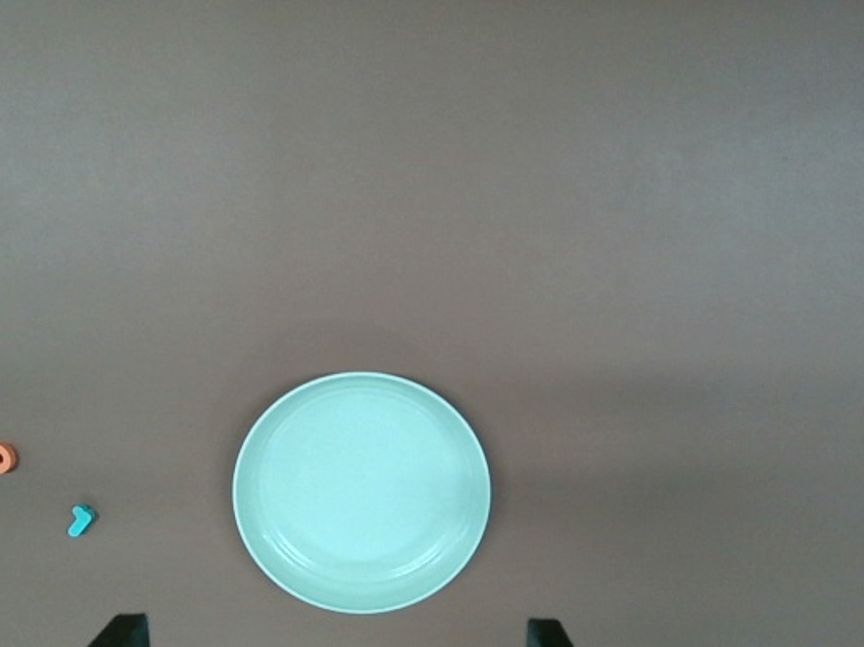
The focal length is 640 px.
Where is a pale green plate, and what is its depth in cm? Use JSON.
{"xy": [361, 492], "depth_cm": 51.5}
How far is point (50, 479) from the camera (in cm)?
51.3
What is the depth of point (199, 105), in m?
0.454
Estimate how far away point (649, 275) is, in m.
0.483
